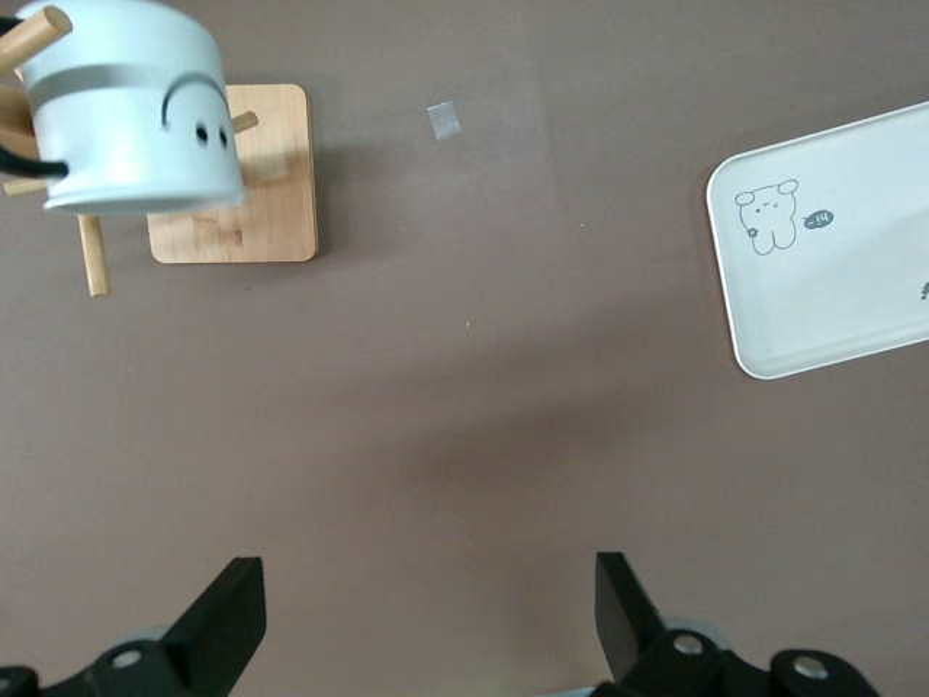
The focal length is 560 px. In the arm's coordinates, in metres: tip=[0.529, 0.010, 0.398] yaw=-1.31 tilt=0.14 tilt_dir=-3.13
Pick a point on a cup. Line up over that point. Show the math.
Cup: pixel (138, 109)
Spot straight below the gripper: (472, 327)
Offset right in the picture ≈ -0.137 m
Offset up in the picture ≈ 0.150 m
Picture right, in the arm's axes = (cos(yaw), sin(yaw)) = (cos(-1.31), sin(-1.31)) = (0.258, -0.966)
Picture up, in the arm's axes = (-sin(yaw), cos(yaw)) = (0.966, 0.258)
Move = offset right × picture right + offset up × picture up = -0.137 × (0.258, -0.966) + 0.150 × (0.966, 0.258) = (0.110, 0.171) m
Target = tip + move = (0.529, 0.010) + (0.110, 0.171) = (0.639, 0.181) m
Length of the move = √(0.110² + 0.171²) = 0.203 m
Lined up to begin with (within 0.02 m)? 0.203 ≥ 0.02, so no
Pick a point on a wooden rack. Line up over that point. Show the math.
Wooden rack: pixel (283, 196)
Spot straight below the gripper: (472, 327)
Offset right in the picture ≈ -0.173 m
Offset up in the picture ≈ 0.127 m
Picture right, in the arm's axes = (cos(yaw), sin(yaw)) = (cos(-1.31), sin(-1.31)) = (0.258, -0.966)
Picture up, in the arm's axes = (-sin(yaw), cos(yaw)) = (0.966, 0.258)
Move = offset right × picture right + offset up × picture up = -0.173 × (0.258, -0.966) + 0.127 × (0.966, 0.258) = (0.078, 0.200) m
Target = tip + move = (0.529, 0.010) + (0.078, 0.200) = (0.607, 0.210) m
Length of the move = √(0.078² + 0.200²) = 0.215 m
Lined up to begin with (within 0.02 m)? 0.215 ≥ 0.02, so no
